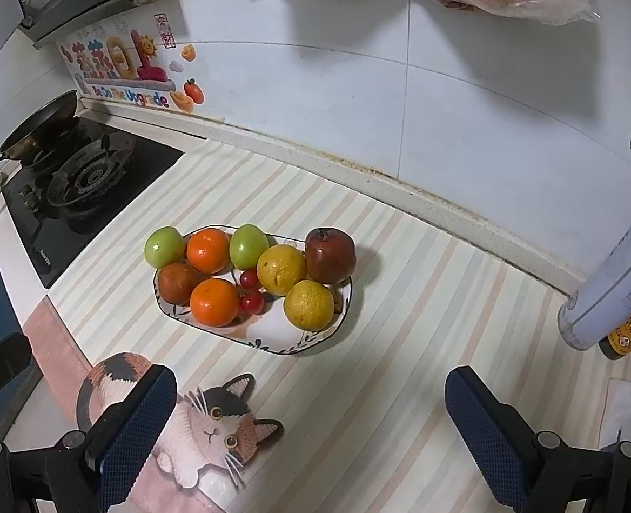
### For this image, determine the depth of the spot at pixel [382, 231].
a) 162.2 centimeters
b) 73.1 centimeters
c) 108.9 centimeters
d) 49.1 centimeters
d)

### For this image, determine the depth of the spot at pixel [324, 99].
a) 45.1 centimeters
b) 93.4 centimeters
a)

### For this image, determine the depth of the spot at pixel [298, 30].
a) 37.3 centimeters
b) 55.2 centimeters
a)

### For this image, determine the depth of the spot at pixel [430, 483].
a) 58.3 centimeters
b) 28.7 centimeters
b)

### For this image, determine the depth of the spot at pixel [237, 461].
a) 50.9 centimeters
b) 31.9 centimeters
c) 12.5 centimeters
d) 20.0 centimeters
b)

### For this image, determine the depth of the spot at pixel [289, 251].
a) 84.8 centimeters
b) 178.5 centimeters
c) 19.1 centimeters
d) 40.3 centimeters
d)

